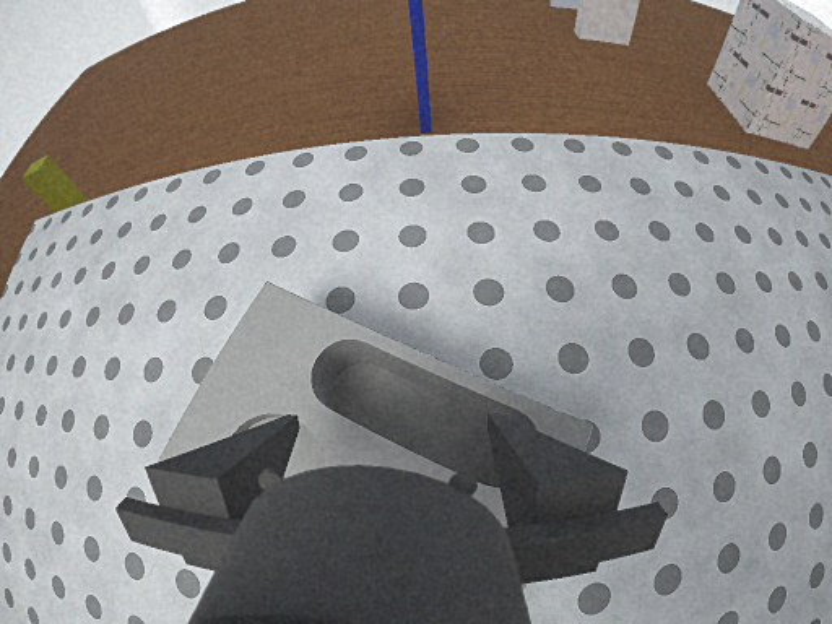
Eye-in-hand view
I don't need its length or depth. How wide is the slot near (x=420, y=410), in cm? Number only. 3
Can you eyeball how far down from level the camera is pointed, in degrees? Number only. 63
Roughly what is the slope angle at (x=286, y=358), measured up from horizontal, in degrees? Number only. 0
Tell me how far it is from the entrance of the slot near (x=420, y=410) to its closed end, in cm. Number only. 3
